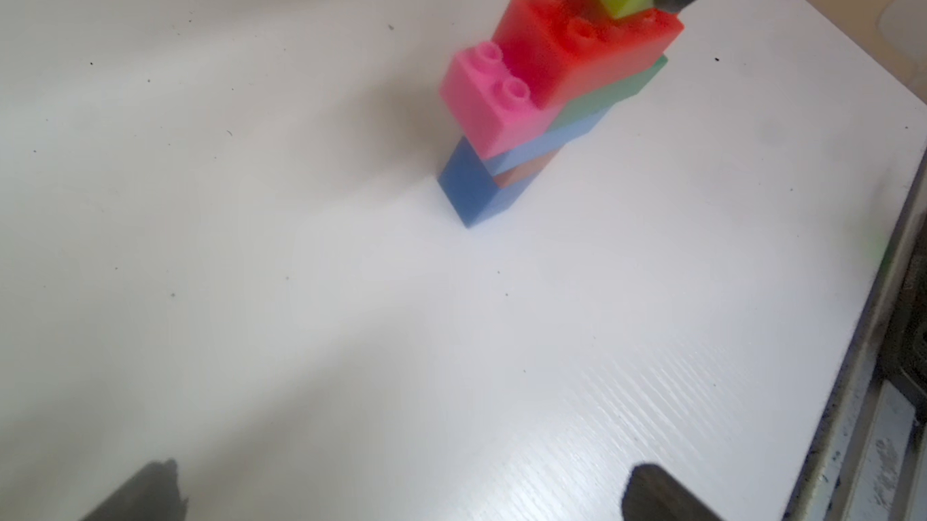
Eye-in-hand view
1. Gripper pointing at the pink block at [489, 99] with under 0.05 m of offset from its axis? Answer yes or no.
No
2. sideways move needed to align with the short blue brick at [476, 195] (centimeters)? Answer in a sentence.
The lateral offset of the short blue brick at [476, 195] from the gripper fingertips is 3.5 cm to the right.
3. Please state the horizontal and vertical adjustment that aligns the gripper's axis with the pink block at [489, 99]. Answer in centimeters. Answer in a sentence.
Aligning the claw with the pink block at [489, 99] in the gripper frame takes 3.1 cm to the right and 5.3 cm up.
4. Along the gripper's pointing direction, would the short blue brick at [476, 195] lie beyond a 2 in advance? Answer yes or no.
Yes
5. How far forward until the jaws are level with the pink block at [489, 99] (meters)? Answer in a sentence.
Measured along the approach axis, the fingertips are short of the pink block at [489, 99] by 0.102 m.
